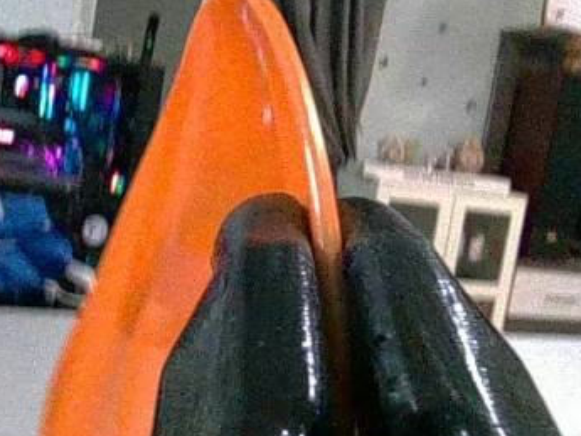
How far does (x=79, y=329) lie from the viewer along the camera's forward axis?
0.767 feet

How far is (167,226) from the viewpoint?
20.1 centimetres

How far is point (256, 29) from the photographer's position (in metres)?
0.14

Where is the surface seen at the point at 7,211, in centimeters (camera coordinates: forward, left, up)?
(99.0, 41.9, 1.0)

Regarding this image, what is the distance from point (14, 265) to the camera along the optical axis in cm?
95.2

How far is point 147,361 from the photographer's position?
208 millimetres

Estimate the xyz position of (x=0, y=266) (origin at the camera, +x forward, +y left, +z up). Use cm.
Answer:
(93.8, 40.5, -6.8)

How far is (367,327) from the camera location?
0.07 meters

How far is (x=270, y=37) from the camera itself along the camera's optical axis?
12.6cm

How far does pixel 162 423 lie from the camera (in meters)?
0.07

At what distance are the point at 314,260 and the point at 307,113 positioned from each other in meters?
0.03

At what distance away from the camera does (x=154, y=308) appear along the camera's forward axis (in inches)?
8.17

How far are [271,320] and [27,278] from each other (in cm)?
97.4

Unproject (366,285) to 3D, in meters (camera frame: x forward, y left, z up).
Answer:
(0.074, -0.008, -0.007)
